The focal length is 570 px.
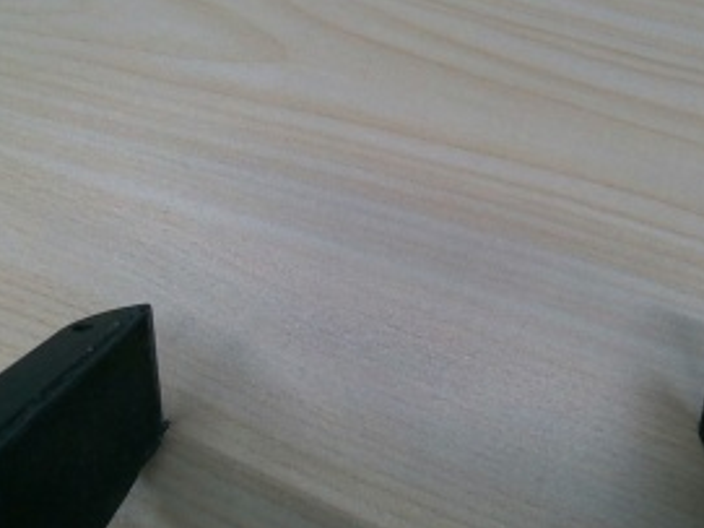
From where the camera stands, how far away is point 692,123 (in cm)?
12.9

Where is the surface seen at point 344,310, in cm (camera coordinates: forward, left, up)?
(11.2, 0.1, -0.9)

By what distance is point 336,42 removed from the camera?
0.145 meters

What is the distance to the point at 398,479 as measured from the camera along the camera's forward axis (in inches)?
3.82

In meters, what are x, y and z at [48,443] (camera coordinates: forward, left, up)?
(0.055, 0.029, -0.017)

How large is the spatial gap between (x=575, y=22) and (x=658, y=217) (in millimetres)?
59

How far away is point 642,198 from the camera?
12.1 cm

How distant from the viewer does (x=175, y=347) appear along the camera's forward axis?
10.9 centimetres

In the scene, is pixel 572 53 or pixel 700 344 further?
pixel 572 53

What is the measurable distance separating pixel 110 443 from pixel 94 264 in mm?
62

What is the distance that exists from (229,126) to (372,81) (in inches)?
1.41

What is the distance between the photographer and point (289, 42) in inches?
5.72

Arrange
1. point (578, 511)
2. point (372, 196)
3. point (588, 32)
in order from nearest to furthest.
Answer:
point (578, 511)
point (372, 196)
point (588, 32)

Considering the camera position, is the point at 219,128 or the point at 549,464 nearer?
the point at 549,464

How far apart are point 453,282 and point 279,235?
0.123ft

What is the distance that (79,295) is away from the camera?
115 millimetres

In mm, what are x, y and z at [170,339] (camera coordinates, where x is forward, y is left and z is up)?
(110, 35, -15)

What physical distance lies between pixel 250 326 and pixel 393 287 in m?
0.029

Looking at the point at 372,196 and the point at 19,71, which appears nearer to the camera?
the point at 372,196

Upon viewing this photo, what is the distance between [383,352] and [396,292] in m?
0.013

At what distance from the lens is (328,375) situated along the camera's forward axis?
10.6cm

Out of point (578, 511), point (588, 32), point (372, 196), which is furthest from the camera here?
point (588, 32)

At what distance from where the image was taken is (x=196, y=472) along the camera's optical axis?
0.324 feet
